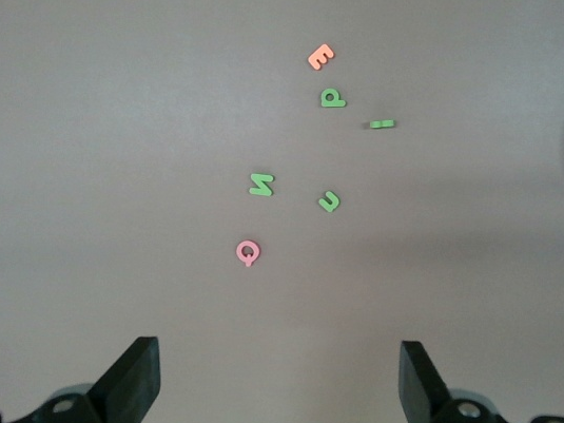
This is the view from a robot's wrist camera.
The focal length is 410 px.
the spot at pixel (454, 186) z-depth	22 in
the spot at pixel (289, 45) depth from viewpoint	22 in
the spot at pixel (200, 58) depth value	22 in
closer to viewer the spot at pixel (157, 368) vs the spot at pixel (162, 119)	the spot at pixel (157, 368)
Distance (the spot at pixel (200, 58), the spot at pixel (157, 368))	20 in
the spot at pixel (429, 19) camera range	21 in
